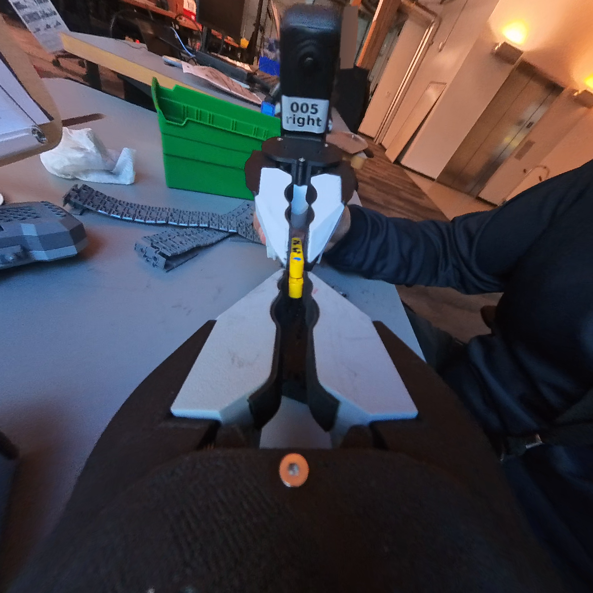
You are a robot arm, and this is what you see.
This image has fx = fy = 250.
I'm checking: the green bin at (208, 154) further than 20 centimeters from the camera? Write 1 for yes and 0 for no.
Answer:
1
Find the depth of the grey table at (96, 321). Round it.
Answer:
around 20 centimeters
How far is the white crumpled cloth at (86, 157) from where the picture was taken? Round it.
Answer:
around 31 centimeters
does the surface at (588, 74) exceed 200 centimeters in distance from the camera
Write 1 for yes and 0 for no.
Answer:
1
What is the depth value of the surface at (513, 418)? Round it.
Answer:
around 27 centimeters
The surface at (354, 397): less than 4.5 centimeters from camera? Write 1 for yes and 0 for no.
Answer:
0
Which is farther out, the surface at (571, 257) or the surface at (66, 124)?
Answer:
the surface at (66, 124)
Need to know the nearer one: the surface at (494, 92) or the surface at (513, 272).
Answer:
the surface at (513, 272)
